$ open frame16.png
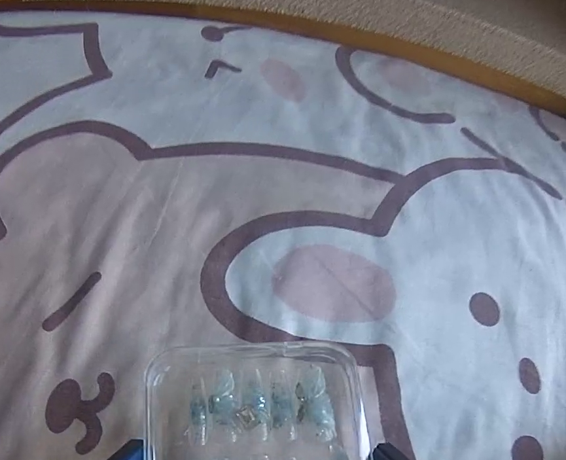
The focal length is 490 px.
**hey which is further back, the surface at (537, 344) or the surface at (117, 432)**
The surface at (537, 344)

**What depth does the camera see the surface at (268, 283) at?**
Approx. 234mm

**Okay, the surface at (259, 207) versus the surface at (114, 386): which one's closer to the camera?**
The surface at (114, 386)

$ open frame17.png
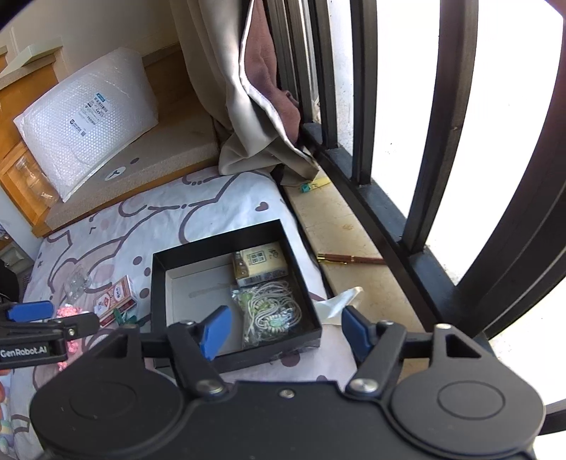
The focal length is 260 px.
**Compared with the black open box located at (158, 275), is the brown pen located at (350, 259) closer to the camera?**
Nope

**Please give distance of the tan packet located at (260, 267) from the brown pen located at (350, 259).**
Approx. 168mm

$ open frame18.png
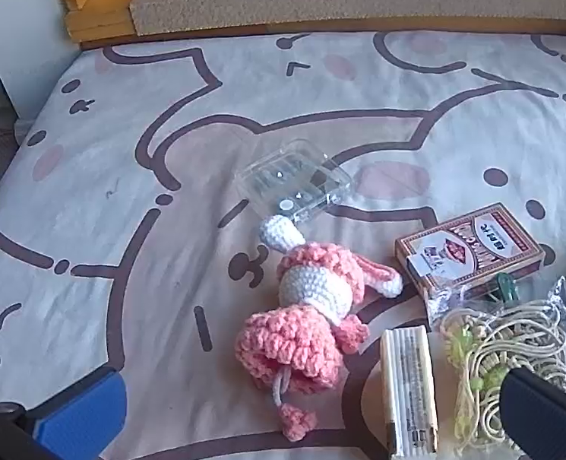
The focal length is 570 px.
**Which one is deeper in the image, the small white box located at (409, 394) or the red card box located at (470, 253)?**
The red card box

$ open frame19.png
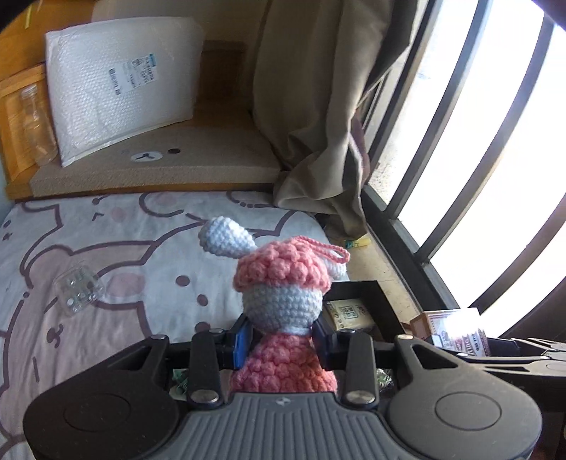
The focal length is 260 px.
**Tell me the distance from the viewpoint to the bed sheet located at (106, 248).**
Approx. 363mm

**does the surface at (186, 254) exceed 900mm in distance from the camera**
Nope

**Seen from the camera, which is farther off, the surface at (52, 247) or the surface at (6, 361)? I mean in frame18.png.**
The surface at (52, 247)

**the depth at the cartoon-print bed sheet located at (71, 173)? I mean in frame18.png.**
Approx. 496mm

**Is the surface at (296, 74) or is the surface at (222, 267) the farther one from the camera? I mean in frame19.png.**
The surface at (296, 74)

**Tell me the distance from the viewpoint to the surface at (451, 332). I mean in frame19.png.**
Approx. 171mm

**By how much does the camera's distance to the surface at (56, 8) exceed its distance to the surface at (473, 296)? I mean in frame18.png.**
Approx. 234mm

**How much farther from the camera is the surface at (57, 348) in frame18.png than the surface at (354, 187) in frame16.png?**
97mm

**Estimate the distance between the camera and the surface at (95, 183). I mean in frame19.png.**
Approx. 409mm

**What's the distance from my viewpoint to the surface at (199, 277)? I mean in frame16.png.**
Approx. 229mm

